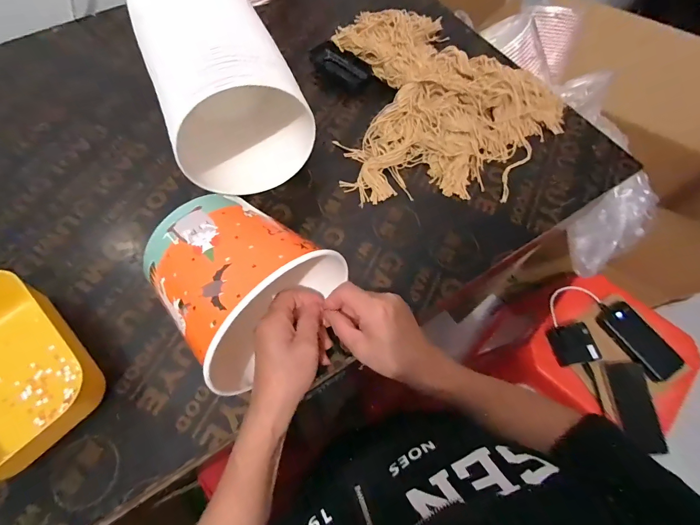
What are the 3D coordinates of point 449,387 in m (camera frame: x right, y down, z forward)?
(0.098, 0.122, 0.344)

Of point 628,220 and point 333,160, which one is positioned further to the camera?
point 628,220

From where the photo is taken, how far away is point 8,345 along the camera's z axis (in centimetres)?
39.9

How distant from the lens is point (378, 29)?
57.7 centimetres

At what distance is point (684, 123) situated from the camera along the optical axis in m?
0.982

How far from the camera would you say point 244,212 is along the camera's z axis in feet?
1.089

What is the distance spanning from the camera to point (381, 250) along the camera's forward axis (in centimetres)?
45.9

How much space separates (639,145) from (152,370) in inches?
58.23

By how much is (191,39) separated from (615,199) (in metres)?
0.690

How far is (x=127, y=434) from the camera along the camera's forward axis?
373 millimetres

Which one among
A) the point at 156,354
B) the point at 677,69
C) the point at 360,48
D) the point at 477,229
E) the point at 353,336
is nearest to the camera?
the point at 353,336

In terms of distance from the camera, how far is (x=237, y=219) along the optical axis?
0.319 metres

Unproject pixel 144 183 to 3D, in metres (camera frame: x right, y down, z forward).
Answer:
(-0.294, -0.113, 0.504)

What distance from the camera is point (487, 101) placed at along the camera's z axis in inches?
20.69

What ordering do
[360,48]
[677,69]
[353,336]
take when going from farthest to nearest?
[677,69] → [360,48] → [353,336]

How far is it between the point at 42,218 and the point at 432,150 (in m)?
0.546

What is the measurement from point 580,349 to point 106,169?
0.902m

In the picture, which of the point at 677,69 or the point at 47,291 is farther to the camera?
the point at 677,69

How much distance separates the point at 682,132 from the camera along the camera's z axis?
1002mm

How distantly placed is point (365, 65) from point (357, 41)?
4.1 centimetres

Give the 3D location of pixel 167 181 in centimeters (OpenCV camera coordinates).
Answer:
(-26.2, -11.6, 50.4)

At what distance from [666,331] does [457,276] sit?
2.162 ft

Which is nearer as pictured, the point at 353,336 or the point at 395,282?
the point at 353,336
